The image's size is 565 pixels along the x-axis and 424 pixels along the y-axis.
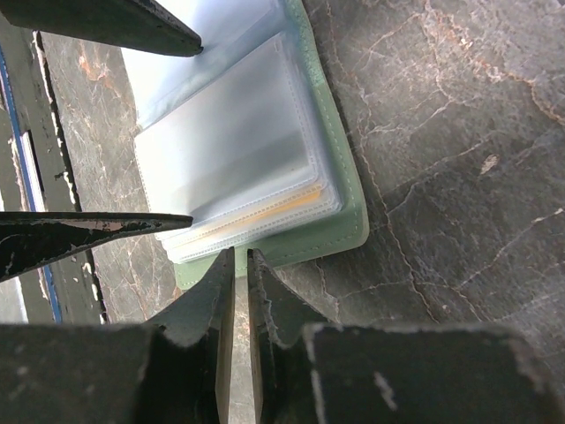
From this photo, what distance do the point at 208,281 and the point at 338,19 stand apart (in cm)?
10.0

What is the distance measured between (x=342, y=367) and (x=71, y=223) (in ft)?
0.33

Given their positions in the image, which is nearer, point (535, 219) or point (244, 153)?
point (535, 219)

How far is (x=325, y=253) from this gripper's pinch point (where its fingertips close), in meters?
0.03

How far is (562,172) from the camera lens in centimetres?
10.6

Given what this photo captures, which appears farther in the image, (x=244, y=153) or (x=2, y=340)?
(x=244, y=153)

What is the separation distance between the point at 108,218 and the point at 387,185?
9.3 cm

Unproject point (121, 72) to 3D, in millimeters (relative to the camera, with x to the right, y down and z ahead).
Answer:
(-92, -79, 209)

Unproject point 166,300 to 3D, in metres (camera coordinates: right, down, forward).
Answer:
(-0.063, 0.048, 0.200)

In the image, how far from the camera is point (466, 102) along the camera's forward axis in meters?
0.12

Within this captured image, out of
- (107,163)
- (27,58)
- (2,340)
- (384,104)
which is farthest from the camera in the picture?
(27,58)

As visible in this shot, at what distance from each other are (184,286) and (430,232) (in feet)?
0.39

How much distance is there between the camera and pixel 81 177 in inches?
9.47

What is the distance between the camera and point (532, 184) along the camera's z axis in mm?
109

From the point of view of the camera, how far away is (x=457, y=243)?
121mm

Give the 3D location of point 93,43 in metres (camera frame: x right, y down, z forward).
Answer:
(-0.116, -0.103, 0.222)

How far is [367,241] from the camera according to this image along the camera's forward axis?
0.14m

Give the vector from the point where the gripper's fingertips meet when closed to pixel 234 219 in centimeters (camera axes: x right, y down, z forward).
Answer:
(-0.3, -1.4, 0.3)

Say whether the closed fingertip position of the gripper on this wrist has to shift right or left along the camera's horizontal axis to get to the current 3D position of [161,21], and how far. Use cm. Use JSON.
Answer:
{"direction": "left", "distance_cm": 2.8}

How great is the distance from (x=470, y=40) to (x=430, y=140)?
0.03 metres

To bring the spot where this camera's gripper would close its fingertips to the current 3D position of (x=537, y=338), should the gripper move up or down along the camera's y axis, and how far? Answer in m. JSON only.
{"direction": "down", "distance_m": 0.018}

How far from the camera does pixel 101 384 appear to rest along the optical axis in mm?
29

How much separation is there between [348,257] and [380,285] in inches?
0.58

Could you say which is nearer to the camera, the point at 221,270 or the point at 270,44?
the point at 221,270

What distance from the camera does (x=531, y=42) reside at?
0.352 feet

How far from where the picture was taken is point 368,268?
0.14 metres

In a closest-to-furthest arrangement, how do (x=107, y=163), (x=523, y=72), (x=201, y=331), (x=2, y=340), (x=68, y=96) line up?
(x=2, y=340) < (x=201, y=331) < (x=523, y=72) < (x=107, y=163) < (x=68, y=96)
